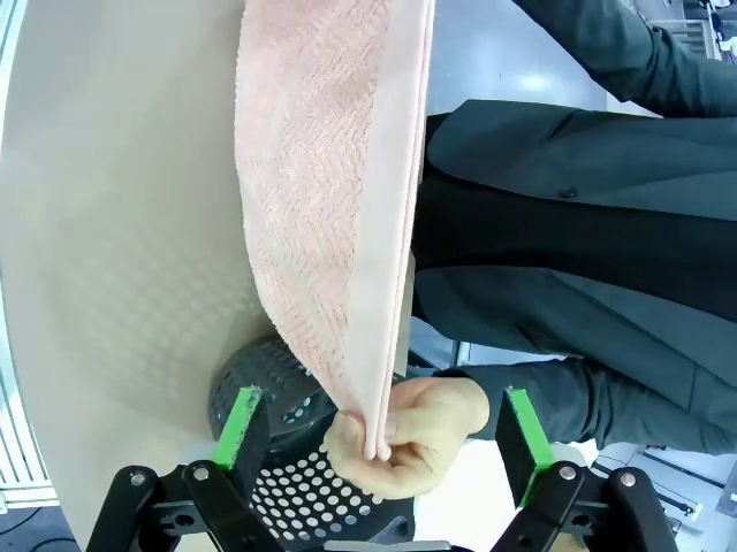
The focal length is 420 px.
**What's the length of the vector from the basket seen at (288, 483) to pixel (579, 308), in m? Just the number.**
0.465

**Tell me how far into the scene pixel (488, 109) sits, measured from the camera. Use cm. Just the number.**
57.4

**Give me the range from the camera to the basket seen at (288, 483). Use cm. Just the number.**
55.2

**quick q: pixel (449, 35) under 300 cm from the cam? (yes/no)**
Yes

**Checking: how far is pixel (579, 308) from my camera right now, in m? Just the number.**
0.470

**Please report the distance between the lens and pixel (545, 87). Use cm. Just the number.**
220.2

